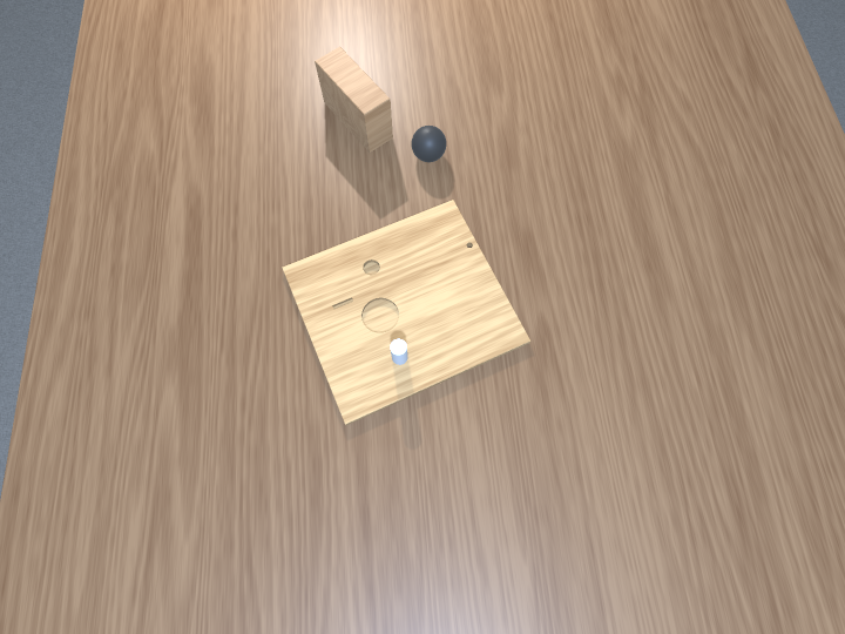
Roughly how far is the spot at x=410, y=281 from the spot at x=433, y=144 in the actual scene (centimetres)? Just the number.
17
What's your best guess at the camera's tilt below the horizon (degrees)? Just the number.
70
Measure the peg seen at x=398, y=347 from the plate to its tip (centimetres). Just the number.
4
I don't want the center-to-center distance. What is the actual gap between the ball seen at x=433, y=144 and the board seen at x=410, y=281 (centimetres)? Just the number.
6
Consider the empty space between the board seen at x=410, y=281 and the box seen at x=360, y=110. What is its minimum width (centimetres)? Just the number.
11
